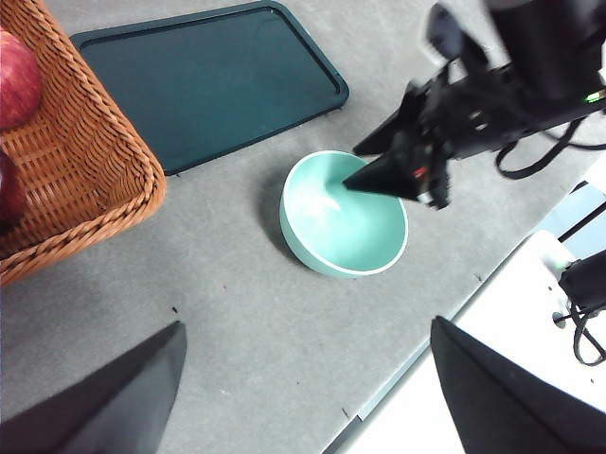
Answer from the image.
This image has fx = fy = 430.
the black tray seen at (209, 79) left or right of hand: left
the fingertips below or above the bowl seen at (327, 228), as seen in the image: below
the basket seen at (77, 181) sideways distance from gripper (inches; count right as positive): -7.2
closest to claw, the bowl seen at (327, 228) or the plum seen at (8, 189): plum
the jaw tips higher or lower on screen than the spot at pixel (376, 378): higher
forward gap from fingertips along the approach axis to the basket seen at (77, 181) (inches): 8.8
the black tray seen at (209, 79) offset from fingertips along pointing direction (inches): 14.2
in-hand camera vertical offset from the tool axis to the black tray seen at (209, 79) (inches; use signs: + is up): +2.3
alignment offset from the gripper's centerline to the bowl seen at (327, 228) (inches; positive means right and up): +0.6, -3.1
